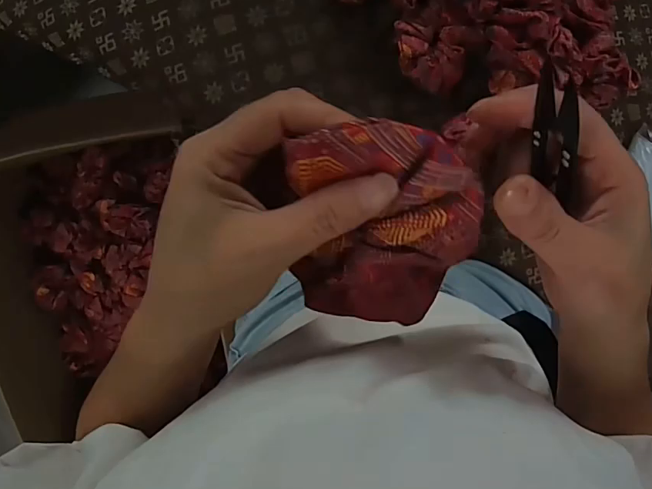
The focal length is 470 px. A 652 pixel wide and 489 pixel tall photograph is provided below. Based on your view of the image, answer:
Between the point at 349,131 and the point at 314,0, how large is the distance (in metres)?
0.364

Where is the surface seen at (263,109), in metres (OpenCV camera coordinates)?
(-0.023, -0.050, 0.171)

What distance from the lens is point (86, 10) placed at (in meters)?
0.434

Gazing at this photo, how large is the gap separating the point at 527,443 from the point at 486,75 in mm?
418

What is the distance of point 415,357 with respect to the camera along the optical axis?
0.230m

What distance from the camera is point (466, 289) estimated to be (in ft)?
1.256

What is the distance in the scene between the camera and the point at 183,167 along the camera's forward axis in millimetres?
178

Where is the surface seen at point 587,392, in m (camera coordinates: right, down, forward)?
(0.153, 0.084, 0.237)

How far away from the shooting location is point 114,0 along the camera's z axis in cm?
43.7

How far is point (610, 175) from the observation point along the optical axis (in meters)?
0.162

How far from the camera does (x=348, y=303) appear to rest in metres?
0.227

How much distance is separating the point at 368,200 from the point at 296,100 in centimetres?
4.7

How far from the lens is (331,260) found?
0.214m

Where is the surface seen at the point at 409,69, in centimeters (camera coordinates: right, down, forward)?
(8.3, -17.9, 45.2)

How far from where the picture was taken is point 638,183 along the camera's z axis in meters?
0.159
